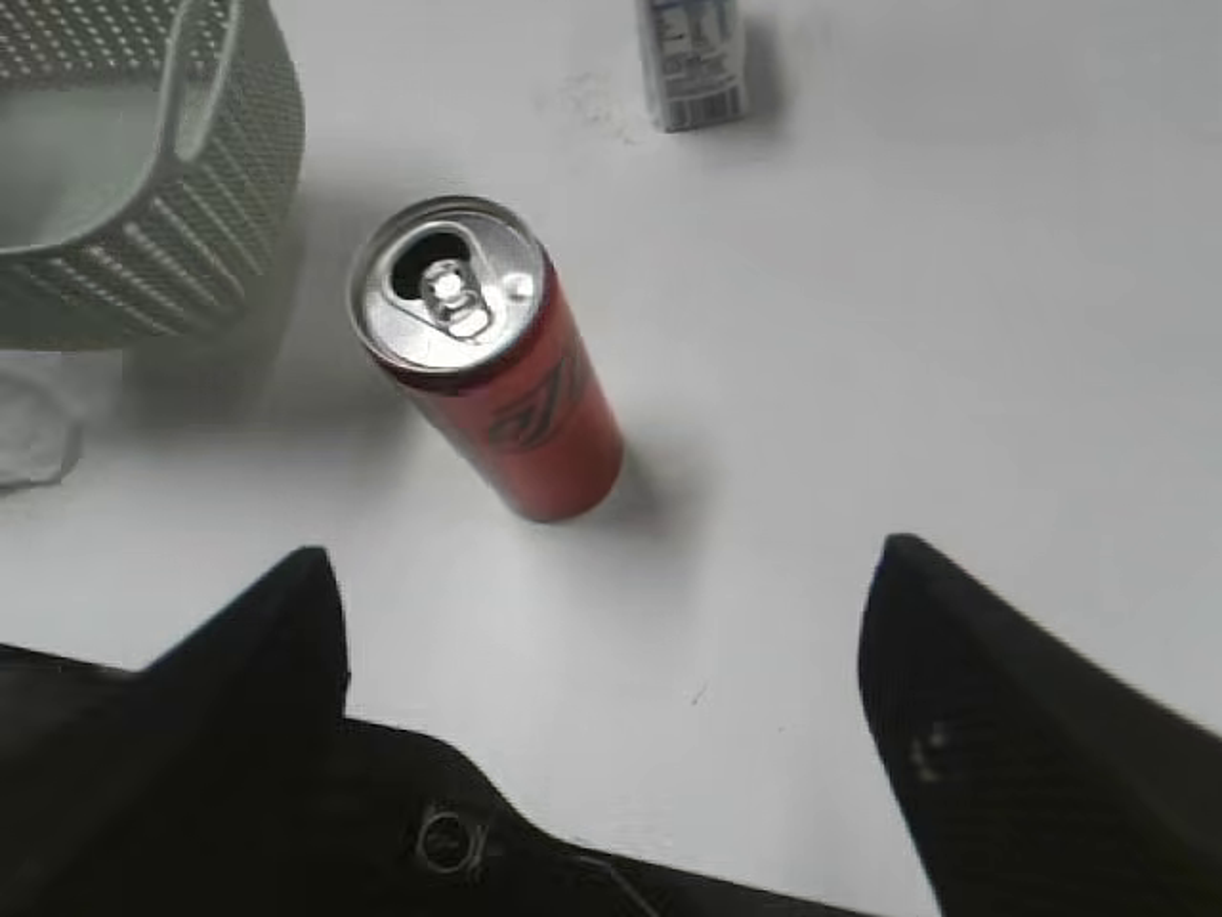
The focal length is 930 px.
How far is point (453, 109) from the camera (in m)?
0.476
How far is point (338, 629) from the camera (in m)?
0.118
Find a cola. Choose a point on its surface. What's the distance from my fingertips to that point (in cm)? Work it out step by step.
Where the fingertips would meet: at (606, 621), depth ≈ 12.1 cm
Cola: at (506, 362), depth ≈ 26.6 cm
Forward = object depth - fingertip depth = 26.6 - 12.1 = 14.5 cm
Right of the fingertips ≈ -3.0 cm
Down from the fingertips ≈ -4.3 cm
Total distance = √(forward² + right² + down²) = √(14.5² + (-3.0)² + (-4.3)²) = 15.4 cm
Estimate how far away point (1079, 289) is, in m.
0.383
